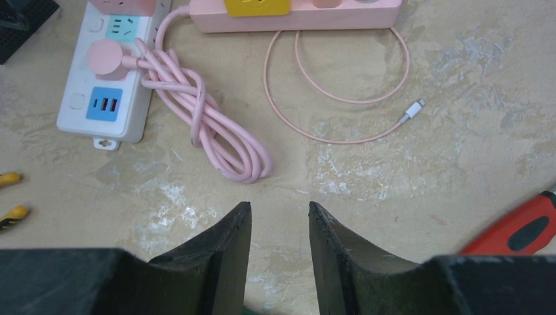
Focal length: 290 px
Input: Between the pink power block @ (362,14) and the round pink plug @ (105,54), which sits closer to the robot's fingertips?
Output: pink power block
Input: To get to the pink power block @ (362,14), must the white power strip move right or left in the picture?
Output: right
Input: For reaching the white power strip, does the round pink plug go up or down in the picture?
Output: down
